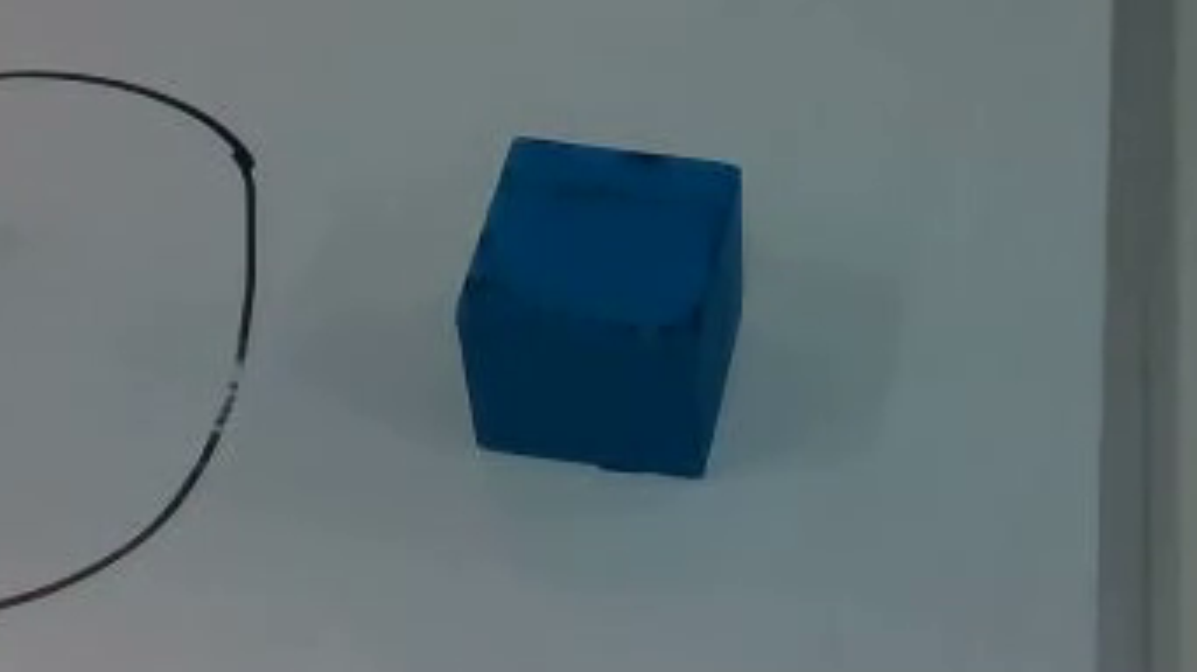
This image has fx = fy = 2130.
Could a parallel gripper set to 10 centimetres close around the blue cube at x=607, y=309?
Yes.
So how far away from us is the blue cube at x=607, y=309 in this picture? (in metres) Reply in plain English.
Looking through the camera, the blue cube at x=607, y=309 is about 0.417 metres away.
